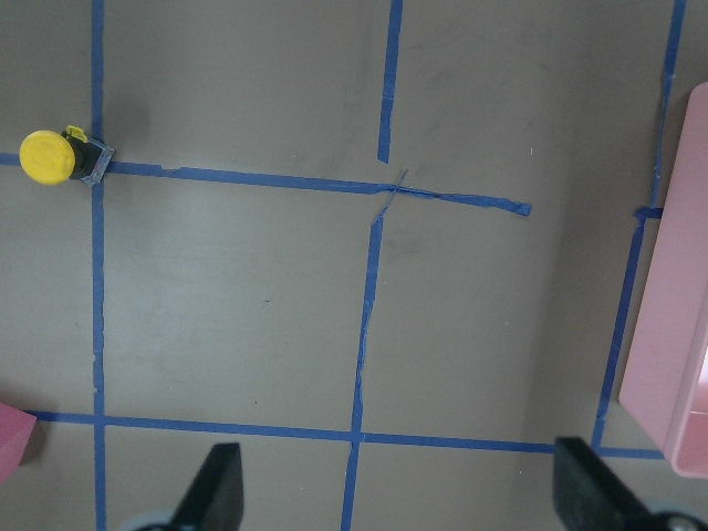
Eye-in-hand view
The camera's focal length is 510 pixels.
### camera distance: the spot at column 414, row 391 less than the spot at column 206, row 485? Format: JSON
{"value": false}

### Is it more than 80 cm from the camera to the spot at column 427, row 477? Format: JSON
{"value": false}

### Find the real distance, not the image one, between the spot at column 476, row 121 and the spot at column 22, row 267. Use centimetres. Format: JSON
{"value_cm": 41.9}

### I want to know how far the spot at column 125, row 313 is from the spot at column 206, row 485. Use centimetres. Format: JSON
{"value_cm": 38.5}

### Estimate depth: the spot at column 476, row 121. Use centimetres. Format: JSON
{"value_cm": 44.1}

